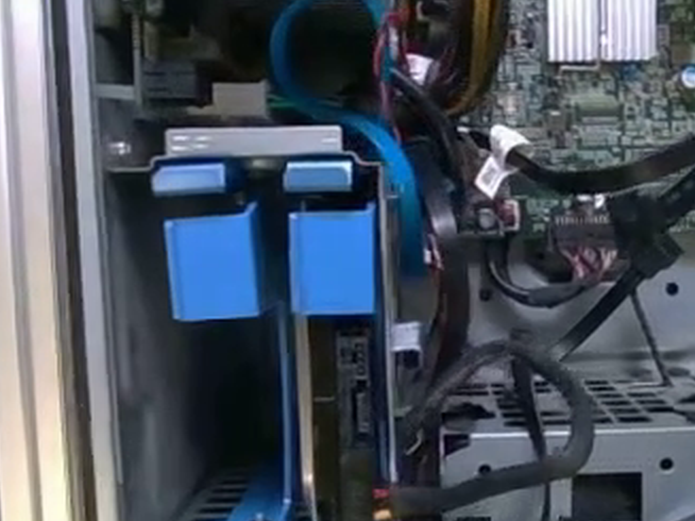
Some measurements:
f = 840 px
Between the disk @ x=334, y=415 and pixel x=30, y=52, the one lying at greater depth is pixel x=30, y=52.
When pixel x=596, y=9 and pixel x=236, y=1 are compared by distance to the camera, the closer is pixel x=236, y=1.
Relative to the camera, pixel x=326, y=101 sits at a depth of 28.9 cm.
